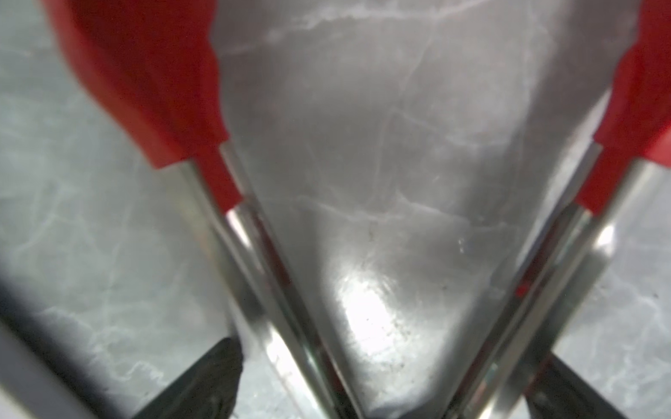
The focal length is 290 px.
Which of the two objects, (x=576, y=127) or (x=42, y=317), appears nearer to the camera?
(x=576, y=127)

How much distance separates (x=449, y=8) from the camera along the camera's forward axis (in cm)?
6.1

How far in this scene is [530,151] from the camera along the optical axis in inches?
2.70

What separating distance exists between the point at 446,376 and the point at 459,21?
10.2 cm

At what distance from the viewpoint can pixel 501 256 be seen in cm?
8.0

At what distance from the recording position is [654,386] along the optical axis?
0.089 m

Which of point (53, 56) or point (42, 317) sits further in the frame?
point (42, 317)

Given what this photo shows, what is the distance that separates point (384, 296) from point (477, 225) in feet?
0.114

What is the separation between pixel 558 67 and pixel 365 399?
0.114 metres

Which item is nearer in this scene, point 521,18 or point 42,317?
point 521,18

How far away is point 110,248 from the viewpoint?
96 mm

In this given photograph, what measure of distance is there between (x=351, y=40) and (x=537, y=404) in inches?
4.20

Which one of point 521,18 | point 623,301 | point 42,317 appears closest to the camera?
point 521,18

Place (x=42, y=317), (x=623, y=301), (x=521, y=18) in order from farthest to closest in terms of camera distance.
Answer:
(x=42, y=317), (x=623, y=301), (x=521, y=18)

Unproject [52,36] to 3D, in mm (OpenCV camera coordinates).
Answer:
(-66, -39, 76)

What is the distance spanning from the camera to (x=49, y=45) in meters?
0.077

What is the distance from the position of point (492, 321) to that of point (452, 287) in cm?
1.8

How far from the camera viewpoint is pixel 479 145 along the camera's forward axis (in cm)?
7.0

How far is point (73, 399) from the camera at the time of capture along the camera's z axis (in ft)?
0.386

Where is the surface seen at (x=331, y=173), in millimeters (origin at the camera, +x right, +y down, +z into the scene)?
(0, -9, 79)

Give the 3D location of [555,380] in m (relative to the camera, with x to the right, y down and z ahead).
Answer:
(0.058, 0.042, 0.071)

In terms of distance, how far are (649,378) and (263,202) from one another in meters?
0.140

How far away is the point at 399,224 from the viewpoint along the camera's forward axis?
0.266ft
